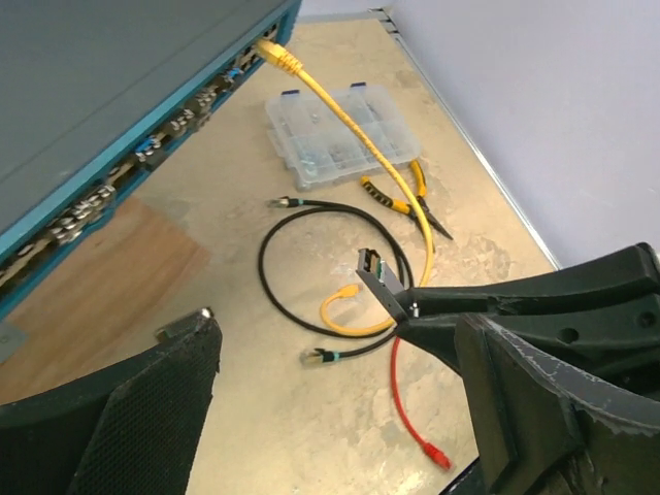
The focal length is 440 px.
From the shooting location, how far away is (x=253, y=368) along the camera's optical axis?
18.99 inches

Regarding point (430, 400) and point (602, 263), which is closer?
point (602, 263)

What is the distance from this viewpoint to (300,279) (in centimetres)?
54.7

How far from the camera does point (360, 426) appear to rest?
49.2 centimetres

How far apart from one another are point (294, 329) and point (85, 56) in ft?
1.171

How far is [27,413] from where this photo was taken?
0.076 meters

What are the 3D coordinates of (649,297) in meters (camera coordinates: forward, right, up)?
(0.182, 0.141, -0.022)

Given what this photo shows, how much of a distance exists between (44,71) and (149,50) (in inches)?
2.04

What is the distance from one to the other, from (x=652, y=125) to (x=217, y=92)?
0.588m

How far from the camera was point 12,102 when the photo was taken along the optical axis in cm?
19.4

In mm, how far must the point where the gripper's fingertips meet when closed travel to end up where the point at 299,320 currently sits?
378

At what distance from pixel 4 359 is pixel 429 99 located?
27.49 inches

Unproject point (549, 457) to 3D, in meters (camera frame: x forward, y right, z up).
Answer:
(0.080, 0.042, -0.040)

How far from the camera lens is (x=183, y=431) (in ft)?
0.381

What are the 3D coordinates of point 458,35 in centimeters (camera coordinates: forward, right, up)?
(78.1, 23.2, 38.3)

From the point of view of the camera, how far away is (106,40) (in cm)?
23.3

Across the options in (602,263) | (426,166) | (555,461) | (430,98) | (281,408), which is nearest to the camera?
(555,461)

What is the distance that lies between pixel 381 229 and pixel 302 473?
12.54 inches

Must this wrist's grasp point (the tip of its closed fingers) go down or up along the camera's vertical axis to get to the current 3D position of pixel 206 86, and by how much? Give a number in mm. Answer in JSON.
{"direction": "up", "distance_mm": 118}

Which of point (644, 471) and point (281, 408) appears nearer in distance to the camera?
point (644, 471)

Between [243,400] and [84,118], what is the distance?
341mm

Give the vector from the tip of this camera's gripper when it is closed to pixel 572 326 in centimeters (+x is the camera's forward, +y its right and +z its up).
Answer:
(4.7, 10.7, -1.1)

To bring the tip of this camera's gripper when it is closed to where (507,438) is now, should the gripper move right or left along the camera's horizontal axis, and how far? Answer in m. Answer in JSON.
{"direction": "right", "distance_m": 0.037}

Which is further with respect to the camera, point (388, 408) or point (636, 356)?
point (388, 408)

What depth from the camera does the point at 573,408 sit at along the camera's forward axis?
74 mm

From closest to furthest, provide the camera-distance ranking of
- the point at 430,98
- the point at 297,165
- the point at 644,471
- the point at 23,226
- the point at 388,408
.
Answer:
the point at 644,471
the point at 23,226
the point at 388,408
the point at 297,165
the point at 430,98

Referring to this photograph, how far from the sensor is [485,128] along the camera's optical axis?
794mm
